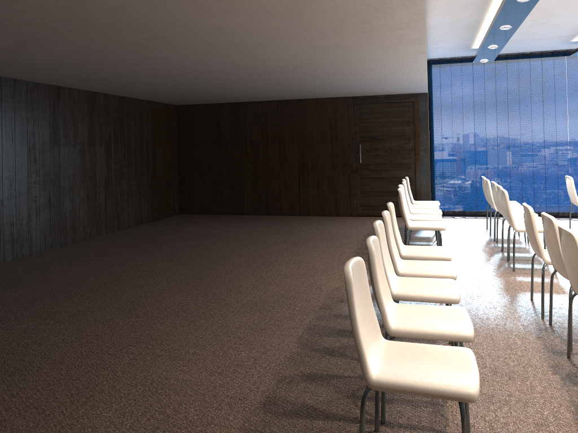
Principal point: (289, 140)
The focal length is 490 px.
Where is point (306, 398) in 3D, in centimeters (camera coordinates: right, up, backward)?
(10, -146, -280)

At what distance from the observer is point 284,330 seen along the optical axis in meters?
3.86

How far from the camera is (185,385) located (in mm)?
2979

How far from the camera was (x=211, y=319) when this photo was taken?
163 inches

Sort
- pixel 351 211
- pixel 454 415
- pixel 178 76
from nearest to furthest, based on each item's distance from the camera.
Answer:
1. pixel 454 415
2. pixel 178 76
3. pixel 351 211

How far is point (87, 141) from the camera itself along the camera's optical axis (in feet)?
26.9

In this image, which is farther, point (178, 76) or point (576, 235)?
point (178, 76)

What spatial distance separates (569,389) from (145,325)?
3026 mm

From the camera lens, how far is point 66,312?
14.5 ft

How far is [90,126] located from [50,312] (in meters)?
4.41

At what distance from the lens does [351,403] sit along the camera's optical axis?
2.73m

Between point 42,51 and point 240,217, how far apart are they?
238 inches

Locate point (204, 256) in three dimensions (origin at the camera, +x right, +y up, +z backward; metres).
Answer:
(-1.13, -1.56, -6.60)

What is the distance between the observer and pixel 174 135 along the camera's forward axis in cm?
1101

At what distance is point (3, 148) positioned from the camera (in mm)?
6578

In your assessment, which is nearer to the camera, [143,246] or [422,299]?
[422,299]

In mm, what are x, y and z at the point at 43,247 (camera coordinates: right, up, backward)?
(-3573, -1561, -7208)

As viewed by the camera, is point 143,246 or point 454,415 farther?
point 143,246

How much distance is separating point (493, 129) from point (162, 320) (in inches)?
300

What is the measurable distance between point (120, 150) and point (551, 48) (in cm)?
812

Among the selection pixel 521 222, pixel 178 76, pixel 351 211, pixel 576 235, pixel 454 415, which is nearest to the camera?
pixel 454 415

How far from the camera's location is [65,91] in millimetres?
7731

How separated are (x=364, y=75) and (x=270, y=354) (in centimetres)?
465
